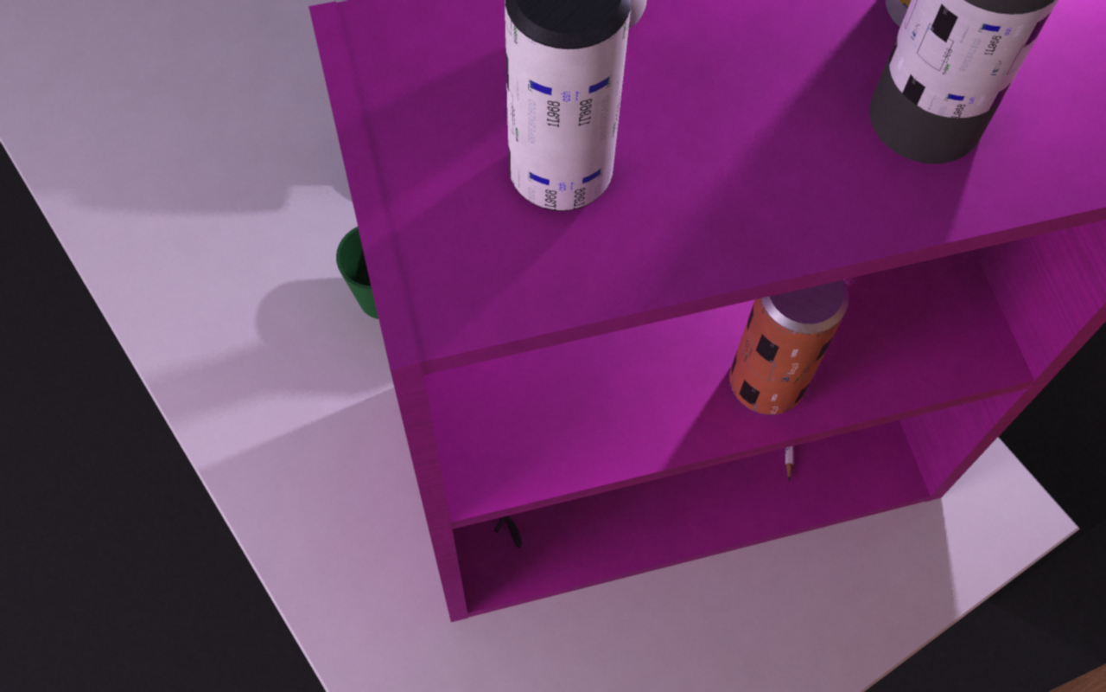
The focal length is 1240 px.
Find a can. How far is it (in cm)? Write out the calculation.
Position in the image: (785, 346)
Edges: (747, 320), (822, 357)
Size in pixels = √((822 - 747)² + (357 - 320)²) = 84 px
True size ≈ 5.1 cm
Depth = focal length × true size / size in pixels = 1240 × 5.1 / 84 = 75.3 cm
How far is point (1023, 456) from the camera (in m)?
1.672
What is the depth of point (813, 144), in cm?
64.8
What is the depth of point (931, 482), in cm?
108.1
